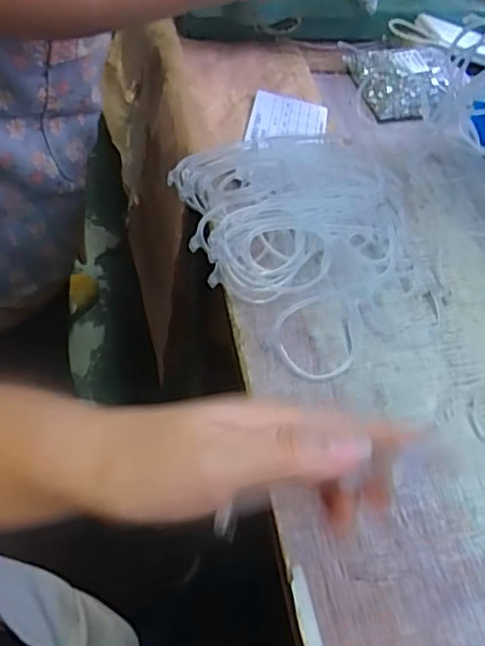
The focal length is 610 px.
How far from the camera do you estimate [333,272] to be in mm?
420

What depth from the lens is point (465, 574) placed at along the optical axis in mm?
339

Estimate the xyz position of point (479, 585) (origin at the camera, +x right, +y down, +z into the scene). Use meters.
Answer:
(0.124, 0.136, 0.336)

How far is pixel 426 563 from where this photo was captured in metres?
0.339

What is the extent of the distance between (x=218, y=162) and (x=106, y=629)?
362 millimetres

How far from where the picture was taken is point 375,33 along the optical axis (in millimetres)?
701

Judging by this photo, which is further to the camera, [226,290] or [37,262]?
[37,262]

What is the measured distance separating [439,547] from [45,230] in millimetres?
482

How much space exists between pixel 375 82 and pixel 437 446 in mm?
404

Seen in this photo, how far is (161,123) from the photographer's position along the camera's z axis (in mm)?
628

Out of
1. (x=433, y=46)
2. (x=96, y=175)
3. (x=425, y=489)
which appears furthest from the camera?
(x=96, y=175)

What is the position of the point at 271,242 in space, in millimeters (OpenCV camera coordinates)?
(21, -61, 449)

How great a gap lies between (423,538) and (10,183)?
0.445 metres

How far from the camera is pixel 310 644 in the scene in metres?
0.309

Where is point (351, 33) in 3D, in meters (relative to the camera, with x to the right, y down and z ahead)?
(0.124, -0.332, 0.662)

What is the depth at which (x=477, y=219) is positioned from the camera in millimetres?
529

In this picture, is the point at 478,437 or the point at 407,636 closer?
the point at 407,636

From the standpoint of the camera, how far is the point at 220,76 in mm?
602

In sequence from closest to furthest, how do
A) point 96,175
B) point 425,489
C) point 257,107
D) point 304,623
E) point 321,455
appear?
point 321,455
point 304,623
point 425,489
point 257,107
point 96,175

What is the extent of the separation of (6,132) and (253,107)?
0.229 metres

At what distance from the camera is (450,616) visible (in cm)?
32.3

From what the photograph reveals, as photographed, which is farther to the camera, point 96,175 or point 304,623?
point 96,175

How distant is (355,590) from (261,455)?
157mm
